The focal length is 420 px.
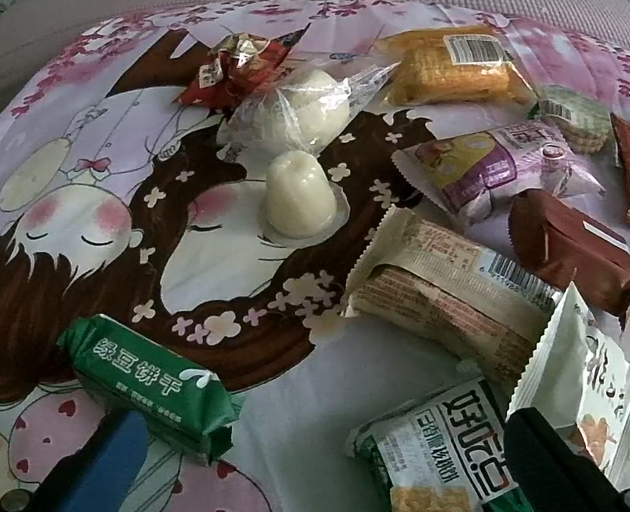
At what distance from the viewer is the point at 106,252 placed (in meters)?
0.223

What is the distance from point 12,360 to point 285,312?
157 millimetres

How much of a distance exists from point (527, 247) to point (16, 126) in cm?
39.7

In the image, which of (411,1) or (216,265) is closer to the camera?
(216,265)

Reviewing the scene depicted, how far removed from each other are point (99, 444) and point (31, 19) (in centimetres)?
83.8

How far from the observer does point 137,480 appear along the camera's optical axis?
0.504ft

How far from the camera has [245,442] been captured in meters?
0.162

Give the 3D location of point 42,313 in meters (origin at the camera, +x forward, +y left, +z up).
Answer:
(0.200, 0.153, -0.029)

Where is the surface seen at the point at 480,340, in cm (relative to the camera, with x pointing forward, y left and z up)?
(15.0, -6.3, -3.2)

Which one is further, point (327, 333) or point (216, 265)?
point (216, 265)

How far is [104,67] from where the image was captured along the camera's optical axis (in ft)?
1.081

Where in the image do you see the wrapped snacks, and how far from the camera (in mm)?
(463,203), 192 mm

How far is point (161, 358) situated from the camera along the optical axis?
0.479 ft

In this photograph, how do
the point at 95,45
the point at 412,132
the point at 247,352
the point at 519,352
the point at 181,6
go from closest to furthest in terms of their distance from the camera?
the point at 519,352, the point at 247,352, the point at 412,132, the point at 95,45, the point at 181,6

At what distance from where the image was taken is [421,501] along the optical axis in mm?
124

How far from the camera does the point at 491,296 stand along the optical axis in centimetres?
15.3

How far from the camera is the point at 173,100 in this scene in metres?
0.268

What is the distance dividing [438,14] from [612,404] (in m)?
0.362
